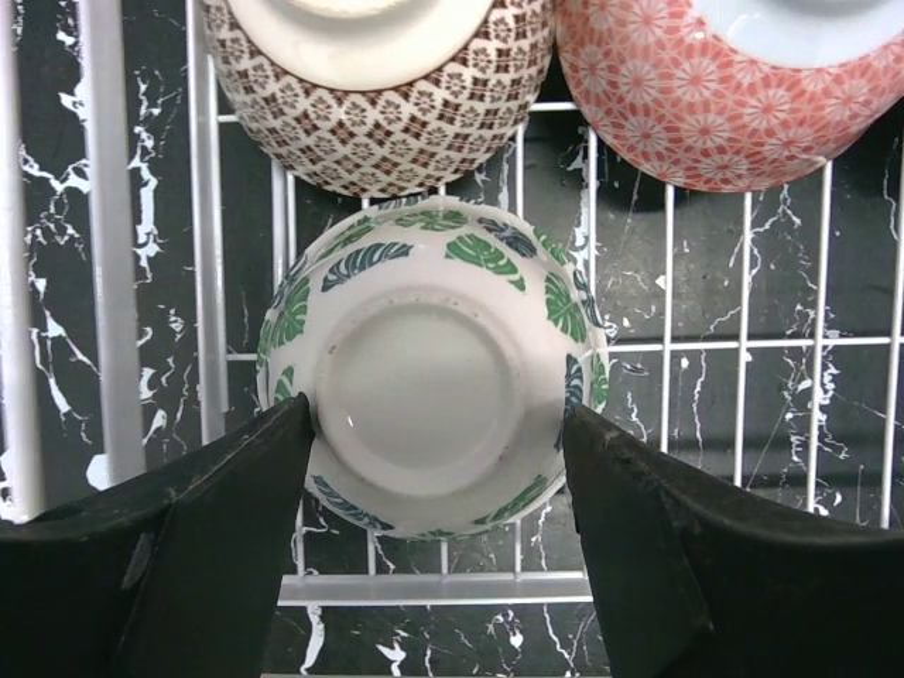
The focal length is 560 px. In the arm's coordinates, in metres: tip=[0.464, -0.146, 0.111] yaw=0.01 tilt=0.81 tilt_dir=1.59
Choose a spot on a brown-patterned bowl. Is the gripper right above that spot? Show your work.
Brown-patterned bowl: at (400, 140)
Where the gripper would land: (435, 413)
Error right in the picture: about -0.010 m
Error up in the picture: about 0.076 m
Picture right, in the arm's axes = (cos(yaw), sin(yaw)) = (cos(0.01), sin(0.01)) = (1.000, 0.010)
Picture up, in the arm's axes = (-sin(yaw), cos(yaw)) = (-0.010, 1.000)
Move = error right * picture right + error up * picture up = -0.010 * (1.000, 0.010) + 0.076 * (-0.010, 1.000) = (-0.011, 0.076) m
New position = tip + move = (0.464, -0.146) + (-0.011, 0.076) = (0.453, -0.070) m
Length of the move = sqrt((-0.011)^2 + 0.076^2) = 0.077 m
Lined up (within 0.02 m)? 0.077 >= 0.02, so no
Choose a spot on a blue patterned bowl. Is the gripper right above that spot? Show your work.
Blue patterned bowl: at (434, 325)
Where the gripper would land: (435, 413)
Error right in the picture: about 0.000 m
Error up in the picture: about 0.024 m
Picture right, in the arm's axes = (cos(yaw), sin(yaw)) = (cos(0.01), sin(0.01)) = (1.000, 0.010)
Picture up, in the arm's axes = (-sin(yaw), cos(yaw)) = (-0.010, 1.000)
Move = error right * picture right + error up * picture up = 0.000 * (1.000, 0.010) + 0.024 * (-0.010, 1.000) = (0.000, 0.024) m
New position = tip + move = (0.464, -0.146) + (0.000, 0.024) = (0.464, -0.122) m
Length of the move = sqrt(0.000^2 + 0.024^2) = 0.024 m
Lined up (within 0.02 m)? 0.024 >= 0.02, so no
